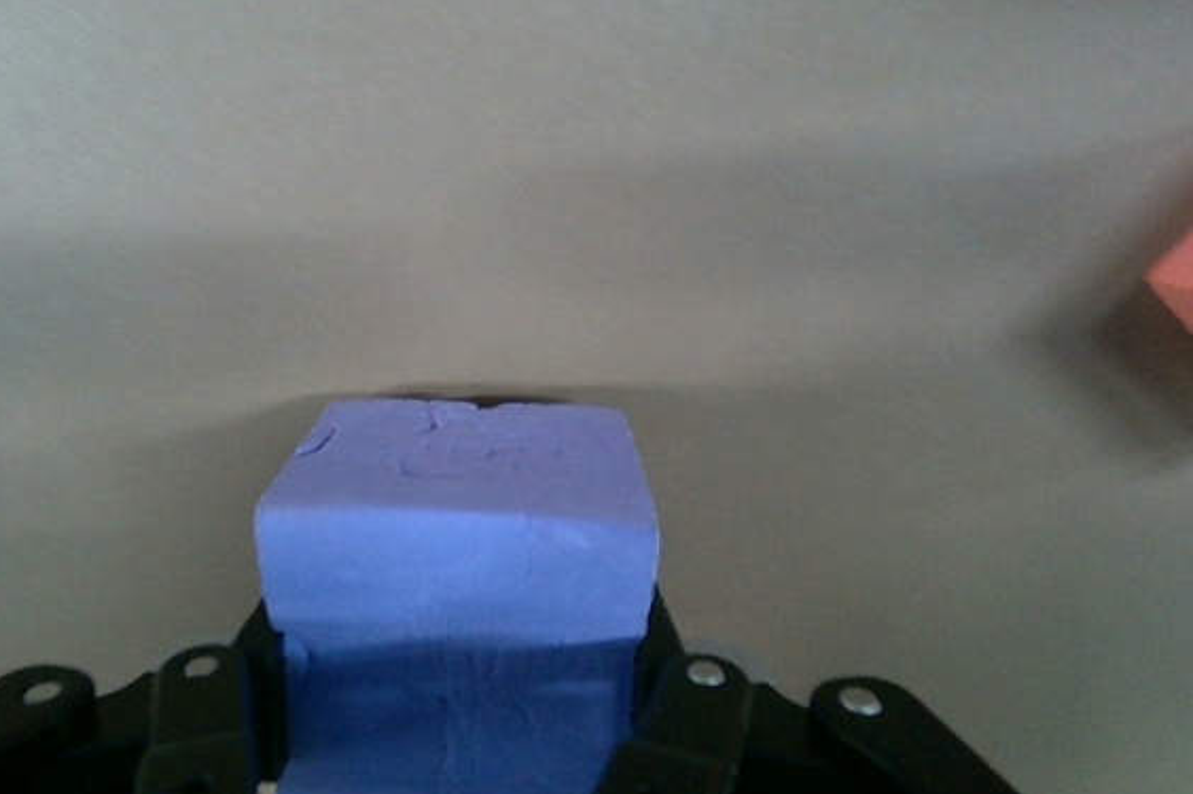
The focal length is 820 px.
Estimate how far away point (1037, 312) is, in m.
0.199
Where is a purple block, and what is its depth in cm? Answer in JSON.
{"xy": [456, 553], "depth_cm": 11.9}
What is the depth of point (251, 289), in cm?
17.9
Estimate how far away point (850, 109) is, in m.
0.183
